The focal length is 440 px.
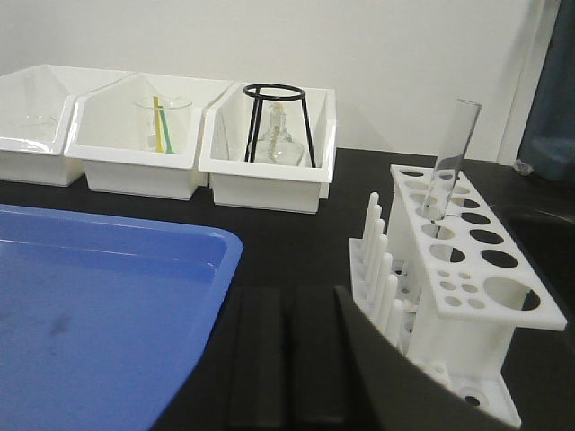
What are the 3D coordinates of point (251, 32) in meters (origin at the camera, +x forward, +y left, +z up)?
(0.723, 0.058, 0.282)

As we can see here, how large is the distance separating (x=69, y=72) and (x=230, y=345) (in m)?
0.75

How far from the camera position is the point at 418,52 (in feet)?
2.33

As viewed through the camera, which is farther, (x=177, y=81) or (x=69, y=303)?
(x=177, y=81)

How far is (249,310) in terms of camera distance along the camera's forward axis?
0.330ft

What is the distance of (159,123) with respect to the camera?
584 millimetres

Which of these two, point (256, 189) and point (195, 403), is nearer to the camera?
point (195, 403)

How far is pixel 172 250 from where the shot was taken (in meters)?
0.43

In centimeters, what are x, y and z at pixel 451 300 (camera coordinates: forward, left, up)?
(26.2, -9.7, -5.6)

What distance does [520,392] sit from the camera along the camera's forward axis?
1.051 ft

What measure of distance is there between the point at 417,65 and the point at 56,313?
2.040 ft

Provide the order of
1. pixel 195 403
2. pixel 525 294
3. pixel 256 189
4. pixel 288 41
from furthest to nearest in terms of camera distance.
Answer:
1. pixel 288 41
2. pixel 256 189
3. pixel 525 294
4. pixel 195 403

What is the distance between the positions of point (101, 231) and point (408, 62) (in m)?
0.54

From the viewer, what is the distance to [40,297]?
1.237 feet

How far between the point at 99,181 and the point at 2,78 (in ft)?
0.75

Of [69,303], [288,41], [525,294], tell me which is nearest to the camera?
[525,294]

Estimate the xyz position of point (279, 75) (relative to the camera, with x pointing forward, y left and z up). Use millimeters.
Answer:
(747, 11, 219)

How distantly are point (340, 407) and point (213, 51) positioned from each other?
0.74 m

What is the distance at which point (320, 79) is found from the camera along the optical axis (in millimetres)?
744

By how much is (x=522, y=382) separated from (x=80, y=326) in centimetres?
33.8

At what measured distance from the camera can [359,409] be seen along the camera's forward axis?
0.07 m

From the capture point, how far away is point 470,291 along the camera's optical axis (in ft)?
0.87

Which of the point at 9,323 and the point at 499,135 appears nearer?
the point at 9,323
